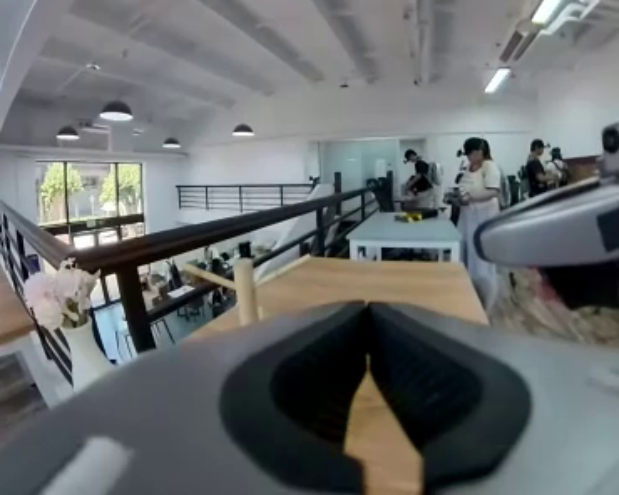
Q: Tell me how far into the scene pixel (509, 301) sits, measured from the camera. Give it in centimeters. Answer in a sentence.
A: From the viewpoint of this photo, pixel (509, 301) is 200.7 centimeters away.
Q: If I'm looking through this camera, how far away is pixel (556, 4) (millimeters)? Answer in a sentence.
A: The estimated depth of pixel (556, 4) from the camera is 903 millimeters.
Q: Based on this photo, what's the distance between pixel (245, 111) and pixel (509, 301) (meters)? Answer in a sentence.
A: From pixel (245, 111) to pixel (509, 301) it is 7.270 meters.
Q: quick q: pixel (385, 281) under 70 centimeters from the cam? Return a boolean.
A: False
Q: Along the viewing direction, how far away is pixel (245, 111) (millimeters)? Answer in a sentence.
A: The z-distance from the camera to pixel (245, 111) is 6426 millimeters.
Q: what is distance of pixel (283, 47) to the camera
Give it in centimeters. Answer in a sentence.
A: Measured from the camera, pixel (283, 47) is 397.9 centimeters away.
